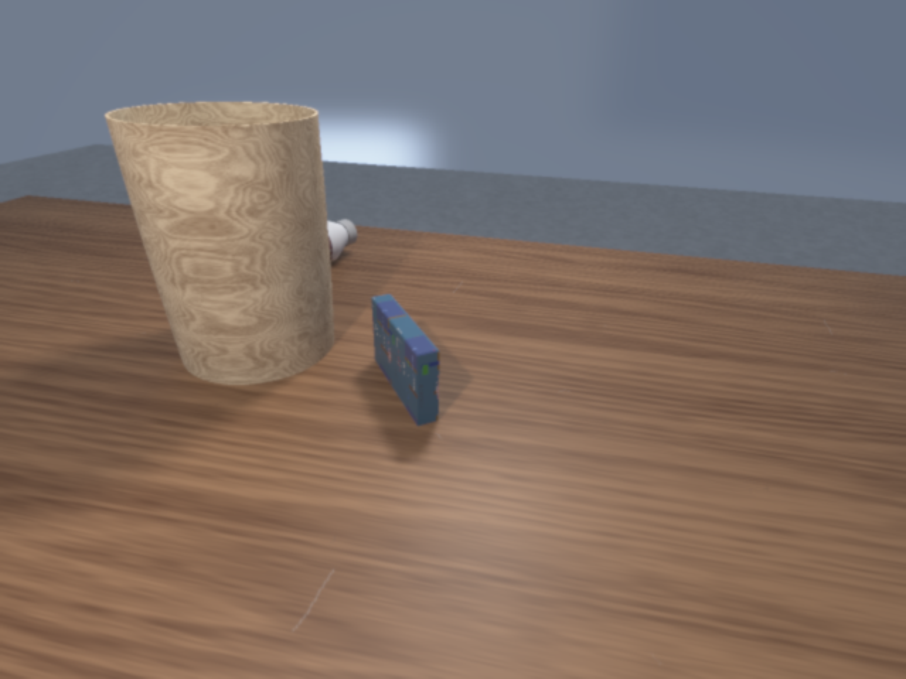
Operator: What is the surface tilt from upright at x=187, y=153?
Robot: 0 degrees
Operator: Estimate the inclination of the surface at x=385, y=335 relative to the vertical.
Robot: 0 degrees
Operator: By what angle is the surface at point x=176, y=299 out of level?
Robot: 88 degrees
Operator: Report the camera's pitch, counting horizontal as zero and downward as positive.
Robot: 30 degrees
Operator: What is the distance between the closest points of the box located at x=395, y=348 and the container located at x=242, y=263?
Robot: 38 millimetres
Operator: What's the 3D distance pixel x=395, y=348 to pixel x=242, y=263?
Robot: 113 millimetres
